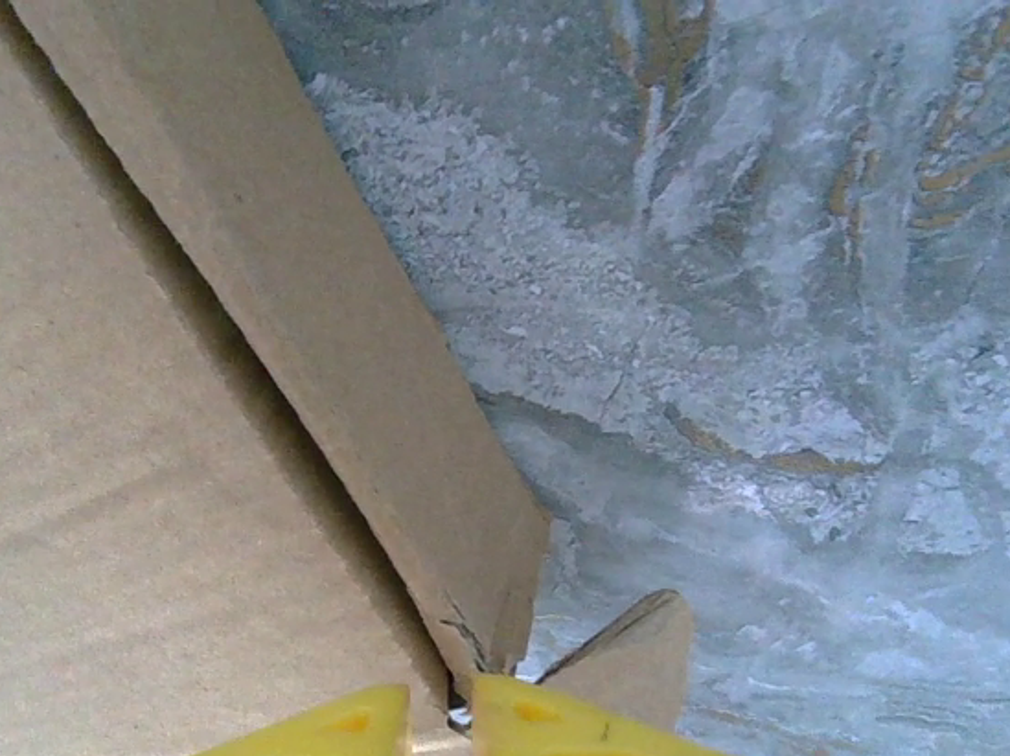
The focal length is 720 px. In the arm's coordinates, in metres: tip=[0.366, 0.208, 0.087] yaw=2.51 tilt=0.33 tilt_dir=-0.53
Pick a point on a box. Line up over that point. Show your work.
Box: at (184, 488)
Where the gripper would land: (487, 604)
Offset right in the picture ≈ -0.045 m
Offset up in the picture ≈ 0.019 m
Picture right, in the arm's axes = (cos(yaw), sin(yaw)) = (cos(2.51), sin(2.51)) = (-0.807, 0.590)
Picture up, in the arm's axes = (-sin(yaw), cos(yaw)) = (-0.590, -0.807)
Move = offset right * picture right + offset up * picture up = -0.045 * (-0.807, 0.590) + 0.019 * (-0.590, -0.807) = (0.025, -0.042) m
Goal = tip + move = (0.366, 0.208) + (0.025, -0.042) = (0.391, 0.166) m
Distance to move = sqrt(0.025^2 + (-0.042)^2) = 0.049 m
Lined up to begin with (within 0.02 m)? 0.049 >= 0.02, so no
